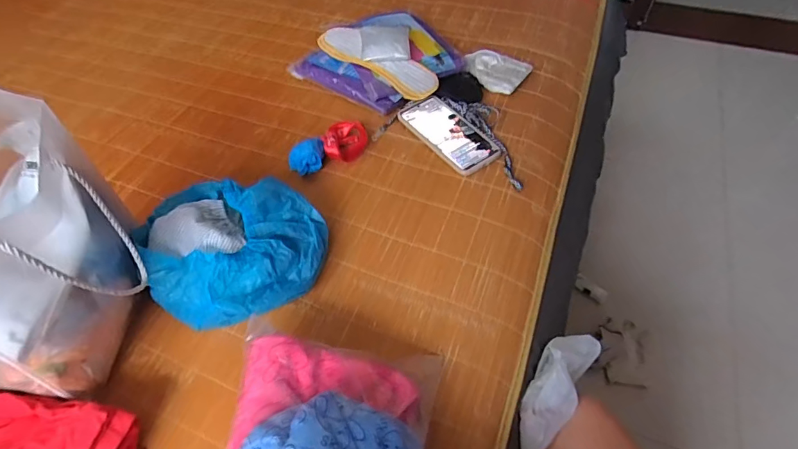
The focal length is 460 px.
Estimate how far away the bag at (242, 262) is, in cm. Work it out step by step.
Edge pixels: (132, 238), (328, 238)
Actual span across the view ≈ 23.4 cm
Span in the image = 328 - 132 = 196 px
Depth = focal length * actual span / span in the image = 460 * 23.4 / 196 = 54.9 cm
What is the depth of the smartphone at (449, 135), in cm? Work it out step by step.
Edge pixels: (415, 103), (485, 165)
Actual span across the view ≈ 14.8 cm
Span in the image = sqrt((485 - 415)^2 + (165 - 103)^2) = 94 px
Depth = focal length * actual span / span in the image = 460 * 14.8 / 94 = 72.4 cm
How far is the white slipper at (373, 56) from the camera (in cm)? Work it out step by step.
Edge pixels: (330, 28), (438, 88)
Actual span across the view ≈ 21.4 cm
Span in the image = sqrt((438 - 330)^2 + (88 - 28)^2) = 124 px
Depth = focal length * actual span / span in the image = 460 * 21.4 / 124 = 79.4 cm
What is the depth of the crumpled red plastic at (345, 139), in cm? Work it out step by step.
Edge pixels: (321, 141), (369, 141)
Actual span across the view ≈ 7.3 cm
Span in the image = 369 - 321 = 48 px
Depth = focal length * actual span / span in the image = 460 * 7.3 / 48 = 70.0 cm
